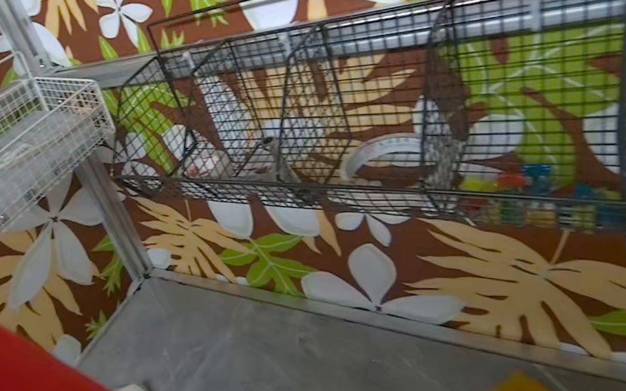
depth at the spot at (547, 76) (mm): 452
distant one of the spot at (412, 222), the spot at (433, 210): spot at (412, 222)
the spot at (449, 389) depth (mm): 595
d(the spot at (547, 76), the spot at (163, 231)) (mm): 628
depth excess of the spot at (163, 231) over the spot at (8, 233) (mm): 177
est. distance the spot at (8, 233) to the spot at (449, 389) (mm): 649
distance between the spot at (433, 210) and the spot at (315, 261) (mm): 334
